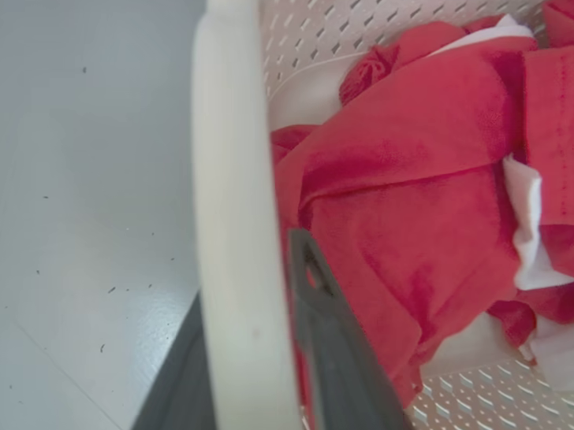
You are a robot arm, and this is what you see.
How far off is the surface at (334,139) from whoever took this picture?
=> The camera is 13.5 cm from the surface at (334,139).
Is it the surface at (408,121) or the surface at (342,32) that's farther from the camera?
=> Looks like the surface at (342,32).
If I drew a straight line from the surface at (342,32) to the surface at (478,97), how long would it be?
=> The distance is about 6.2 cm.
depth of the surface at (464,131)
=> That's 13.9 cm.
